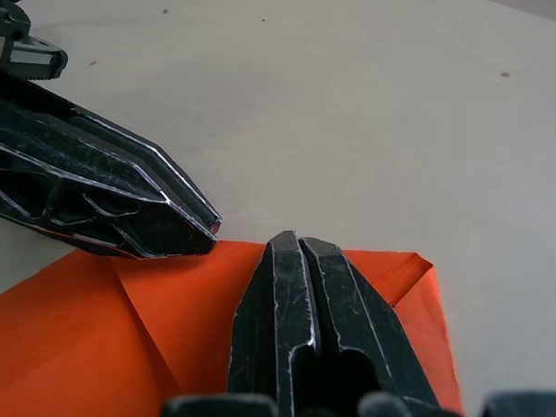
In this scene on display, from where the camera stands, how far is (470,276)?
0.10 m

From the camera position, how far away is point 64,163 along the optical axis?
0.08 meters

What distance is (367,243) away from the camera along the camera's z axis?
112mm

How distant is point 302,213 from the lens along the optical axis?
12.2cm

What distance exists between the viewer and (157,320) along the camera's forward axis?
93 mm

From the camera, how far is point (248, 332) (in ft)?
0.21

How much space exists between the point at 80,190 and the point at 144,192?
1.4 centimetres

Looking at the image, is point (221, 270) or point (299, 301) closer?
point (299, 301)

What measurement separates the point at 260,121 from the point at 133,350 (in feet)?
0.33

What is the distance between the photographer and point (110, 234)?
9.0 cm

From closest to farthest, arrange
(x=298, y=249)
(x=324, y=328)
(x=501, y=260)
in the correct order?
1. (x=324, y=328)
2. (x=298, y=249)
3. (x=501, y=260)

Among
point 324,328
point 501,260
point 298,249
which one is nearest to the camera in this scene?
point 324,328

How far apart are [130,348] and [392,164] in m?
0.10

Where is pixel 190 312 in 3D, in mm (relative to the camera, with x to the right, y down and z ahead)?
(-23, 27, 94)

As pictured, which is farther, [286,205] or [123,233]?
[286,205]

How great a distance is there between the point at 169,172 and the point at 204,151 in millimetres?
40

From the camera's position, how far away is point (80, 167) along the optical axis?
8.3cm

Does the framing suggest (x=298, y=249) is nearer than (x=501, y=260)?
Yes

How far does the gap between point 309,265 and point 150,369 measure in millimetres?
47

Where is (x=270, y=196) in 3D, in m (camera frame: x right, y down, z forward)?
(-0.003, -0.004, 0.127)

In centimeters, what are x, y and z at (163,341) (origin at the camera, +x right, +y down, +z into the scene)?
(-2.9, 3.3, 9.0)

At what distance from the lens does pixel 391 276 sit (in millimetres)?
95

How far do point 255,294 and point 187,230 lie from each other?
0.03 meters
